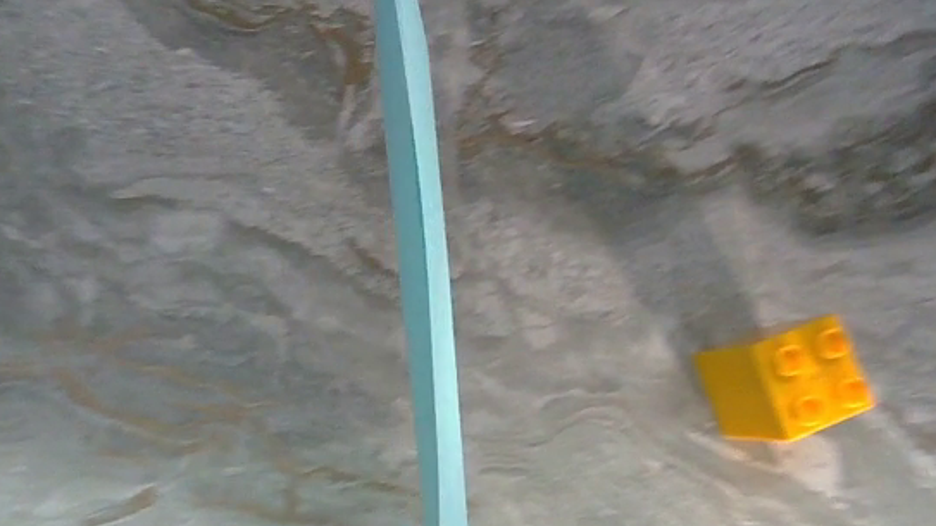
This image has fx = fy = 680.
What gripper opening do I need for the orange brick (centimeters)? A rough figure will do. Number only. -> 3
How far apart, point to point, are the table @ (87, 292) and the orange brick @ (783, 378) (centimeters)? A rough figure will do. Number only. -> 22
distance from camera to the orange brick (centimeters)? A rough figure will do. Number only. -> 21
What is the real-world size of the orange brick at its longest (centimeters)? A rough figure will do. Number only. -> 5
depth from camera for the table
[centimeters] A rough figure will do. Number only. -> 22
